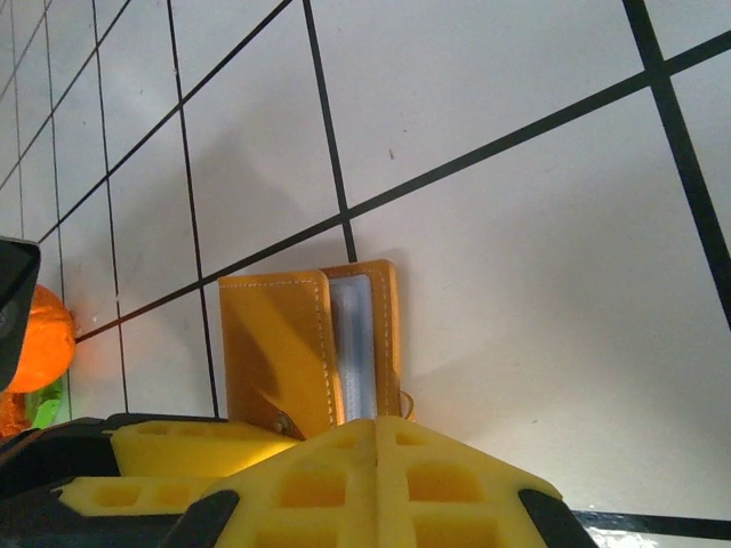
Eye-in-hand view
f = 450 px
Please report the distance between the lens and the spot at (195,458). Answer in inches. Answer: 5.4 inches.
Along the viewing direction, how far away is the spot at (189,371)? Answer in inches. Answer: 9.1 inches.
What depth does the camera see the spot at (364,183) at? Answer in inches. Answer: 6.2 inches.
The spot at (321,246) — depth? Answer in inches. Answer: 6.7 inches.
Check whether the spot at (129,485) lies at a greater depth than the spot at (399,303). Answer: Nope.
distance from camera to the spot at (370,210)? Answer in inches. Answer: 6.2 inches.
